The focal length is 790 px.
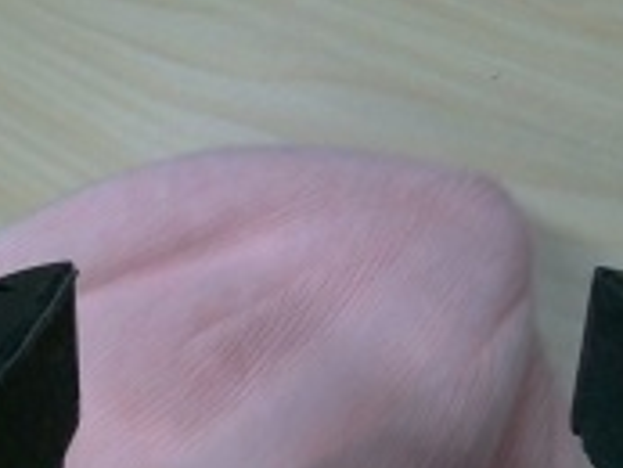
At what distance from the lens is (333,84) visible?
229mm

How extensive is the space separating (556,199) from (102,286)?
0.380 feet

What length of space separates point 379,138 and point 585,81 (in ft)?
0.182

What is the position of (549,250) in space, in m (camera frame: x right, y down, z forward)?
(0.057, 0.004, 0.193)

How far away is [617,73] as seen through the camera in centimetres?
21.3

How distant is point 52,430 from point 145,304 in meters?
0.105

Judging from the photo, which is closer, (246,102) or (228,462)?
(228,462)

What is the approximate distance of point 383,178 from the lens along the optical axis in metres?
0.195

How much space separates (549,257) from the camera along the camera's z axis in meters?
0.192

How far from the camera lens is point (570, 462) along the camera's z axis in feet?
0.557

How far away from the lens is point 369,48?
0.763 ft

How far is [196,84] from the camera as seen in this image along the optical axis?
0.783 ft

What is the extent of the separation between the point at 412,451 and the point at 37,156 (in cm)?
14.8

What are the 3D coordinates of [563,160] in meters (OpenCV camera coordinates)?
(0.063, -0.019, 0.204)

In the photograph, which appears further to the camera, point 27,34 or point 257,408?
point 27,34

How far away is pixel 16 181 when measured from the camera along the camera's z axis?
0.233 meters

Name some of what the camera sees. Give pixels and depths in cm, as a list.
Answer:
- pink hat [300,415]: 16.8 cm

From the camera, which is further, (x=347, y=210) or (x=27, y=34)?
(x=27, y=34)
